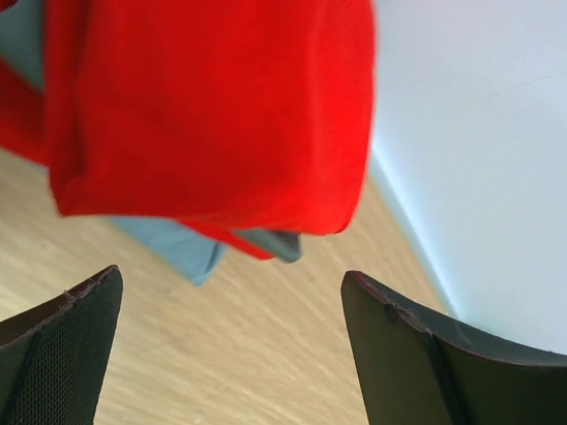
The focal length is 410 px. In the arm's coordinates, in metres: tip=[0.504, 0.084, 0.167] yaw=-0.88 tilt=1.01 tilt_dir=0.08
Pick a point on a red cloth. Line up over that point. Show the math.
Red cloth: at (207, 104)
Where the gripper would land: (77, 236)
Error right in the picture ~ 0.016 m
Error up in the picture ~ 0.068 m
Picture right, in the arm's axes = (cos(yaw), sin(yaw)) = (cos(-0.88), sin(-0.88)) = (0.637, -0.771)
Picture up, in the arm's axes = (-sin(yaw), cos(yaw)) = (0.771, 0.637)
Move = error right * picture right + error up * picture up = 0.016 * (0.637, -0.771) + 0.068 * (0.771, 0.637) = (0.063, 0.031) m
Goal = tip + move = (0.504, 0.084) + (0.063, 0.031) = (0.567, 0.115) m
Distance to move = sqrt(0.063**2 + 0.031**2) = 0.070 m
Lined up before moving (within 0.02 m)? 0.070 >= 0.02, so no
